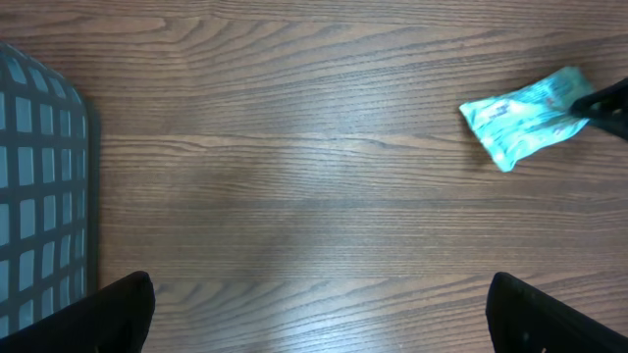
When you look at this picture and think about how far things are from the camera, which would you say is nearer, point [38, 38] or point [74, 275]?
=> point [74, 275]
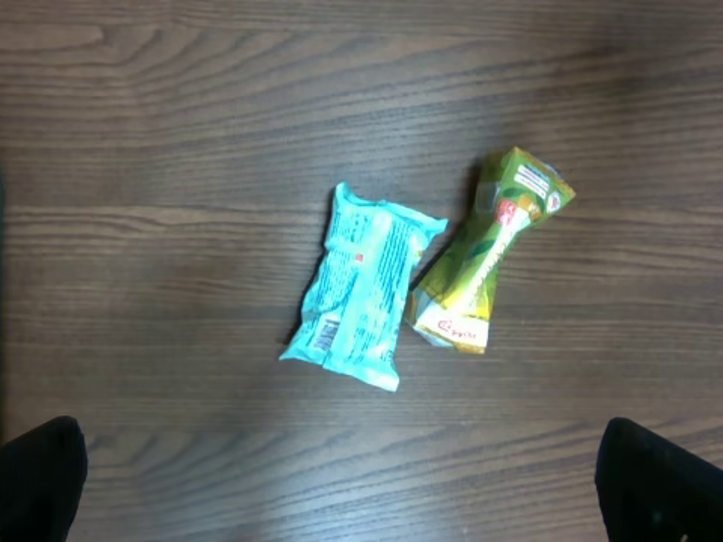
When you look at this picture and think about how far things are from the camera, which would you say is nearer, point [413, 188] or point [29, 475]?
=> point [29, 475]
